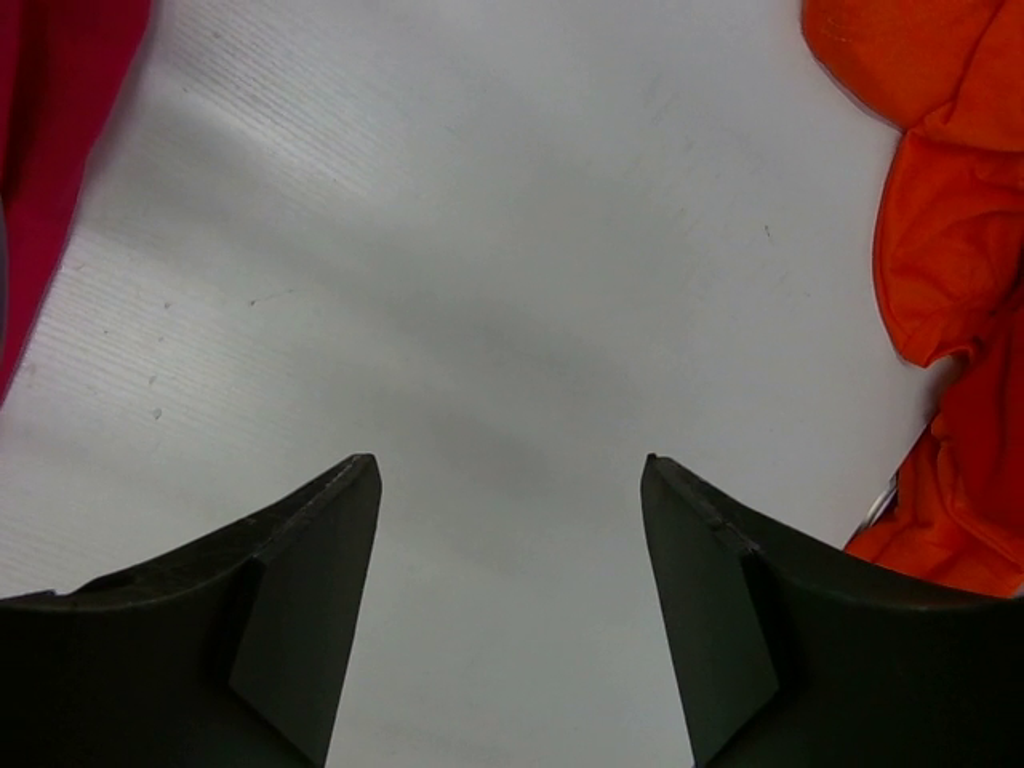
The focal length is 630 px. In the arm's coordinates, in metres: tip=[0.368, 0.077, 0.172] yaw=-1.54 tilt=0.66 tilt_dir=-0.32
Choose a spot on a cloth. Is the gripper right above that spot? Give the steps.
Cloth: at (936, 64)
Where the gripper would land: (423, 343)
Error right in the picture ≈ 0.270 m
Error up in the picture ≈ 0.134 m
Picture right, in the arm's axes = (cos(yaw), sin(yaw)) = (cos(-1.54), sin(-1.54)) = (0.031, -1.000)
Picture up, in the arm's axes = (-sin(yaw), cos(yaw)) = (1.000, 0.031)
Move = error right × picture right + error up × picture up = 0.270 × (0.031, -1.000) + 0.134 × (1.000, 0.031) = (0.142, -0.266) m
Target = tip + move = (0.368, 0.077) + (0.142, -0.266) = (0.510, -0.189) m
Length of the move = √(0.142² + (-0.266)²) = 0.302 m
Lined up (within 0.02 m)? 0.302 ≥ 0.02, so no
